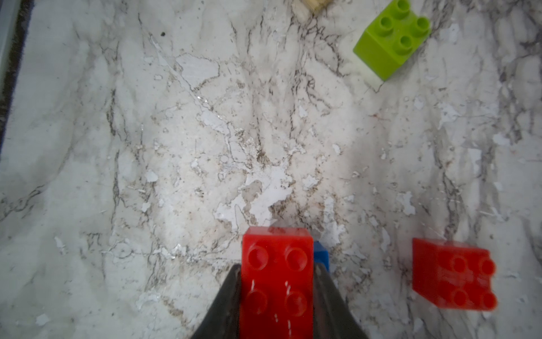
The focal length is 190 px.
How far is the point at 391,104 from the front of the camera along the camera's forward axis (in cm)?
13.6

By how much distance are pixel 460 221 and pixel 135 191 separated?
220mm

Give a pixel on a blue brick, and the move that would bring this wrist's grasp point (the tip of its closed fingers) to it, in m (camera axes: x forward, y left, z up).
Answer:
[321, 254], offset (0.010, -0.026, 0.006)

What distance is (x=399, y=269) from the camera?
12.5cm

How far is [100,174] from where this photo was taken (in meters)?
0.125

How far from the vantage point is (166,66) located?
0.134 meters

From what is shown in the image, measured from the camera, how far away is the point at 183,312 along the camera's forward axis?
118 millimetres

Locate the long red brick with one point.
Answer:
(277, 282)

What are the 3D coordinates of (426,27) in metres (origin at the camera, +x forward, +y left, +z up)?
(0.118, -0.096, 0.082)

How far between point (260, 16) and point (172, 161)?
0.380 ft

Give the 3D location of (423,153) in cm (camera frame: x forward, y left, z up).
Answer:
(13.3, -10.6, 1.0)

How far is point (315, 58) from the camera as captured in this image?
138 mm

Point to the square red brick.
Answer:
(453, 278)

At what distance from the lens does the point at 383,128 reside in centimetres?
13.4

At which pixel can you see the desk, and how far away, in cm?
(175, 146), 12.8 cm

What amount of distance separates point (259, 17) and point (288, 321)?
0.575 feet

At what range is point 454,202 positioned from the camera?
5.15 inches

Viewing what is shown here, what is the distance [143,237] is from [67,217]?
0.165 ft
